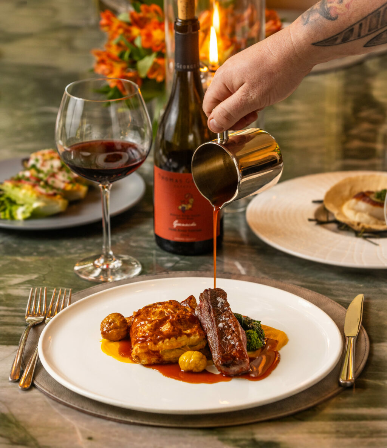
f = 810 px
Question: In the real world, how wide is the silver sauce pitcher located at (236,166) in centimetres? Just the number.
Answer: 6.8

Question: How wide is the wine glass located at (104,153), for grasping purposes in centimetres? Just the number.
Answer: 10.0

Question: Could you estimate how far the grey charger plate located at (210,419) is from the camera in centimetres? Just the number.
Answer: 68.6

Question: Sanity check: how long is the grey charger plate located at (210,419) really in centimetres? Just the number.
Answer: 28.7

Question: The wine glass located at (104,153), length end to end in centimetres? Just the number.
Answer: 23.2

